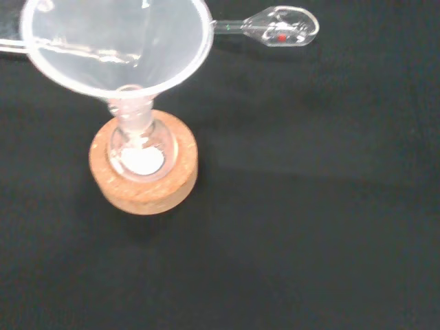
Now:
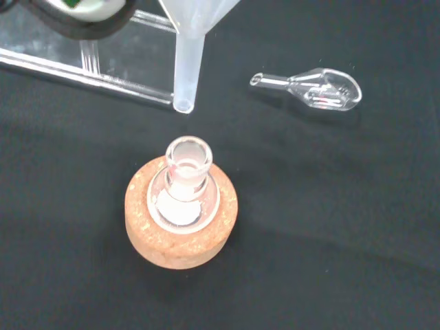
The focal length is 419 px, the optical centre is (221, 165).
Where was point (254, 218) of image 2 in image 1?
[219, 161]
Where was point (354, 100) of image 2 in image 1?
[311, 33]
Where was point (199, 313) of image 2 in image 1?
[173, 250]
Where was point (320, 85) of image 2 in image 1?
[275, 24]
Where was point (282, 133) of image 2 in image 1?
[243, 77]
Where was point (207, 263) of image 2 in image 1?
[178, 206]
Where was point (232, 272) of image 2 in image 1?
[202, 212]
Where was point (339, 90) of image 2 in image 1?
[296, 25]
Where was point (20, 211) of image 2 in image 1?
out of view
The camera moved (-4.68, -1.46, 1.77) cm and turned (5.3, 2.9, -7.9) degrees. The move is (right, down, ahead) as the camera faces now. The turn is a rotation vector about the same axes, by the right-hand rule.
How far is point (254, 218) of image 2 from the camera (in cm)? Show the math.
In image 1: (219, 161)
Lens distortion: small
Without the rotation = (219, 161) rotated by (-5.3, -2.9, 7.9) degrees = (196, 198)
Disparity in x = 196 - 254 = -58 px
Pixels from centre = 196 - 221 = -25 px
Depth = (focal length × move right - pixels from centre × move ahead) / disparity = (419 × (-4.68) - (-25) × 1.77) / (-58) = (-1960.92 - (-44.25)) / (-58) = -1916.67 / (-58) = 33.0 cm
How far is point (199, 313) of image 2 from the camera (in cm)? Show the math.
In image 1: (173, 250)
Lens distortion: small
Without the rotation = (173, 250) rotated by (-5.3, -2.9, 7.9) degrees = (136, 283)
Disparity in x = 136 - 199 = -63 px
Pixels from centre = 136 - 221 = -85 px
Depth = (focal length × move right - pixels from centre × move ahead) / disparity = (419 × (-4.68) - (-85) × 1.77) / (-63) = (-1960.92 - (-150.45)) / (-63) = -1810.47 / (-63) = 28.7 cm
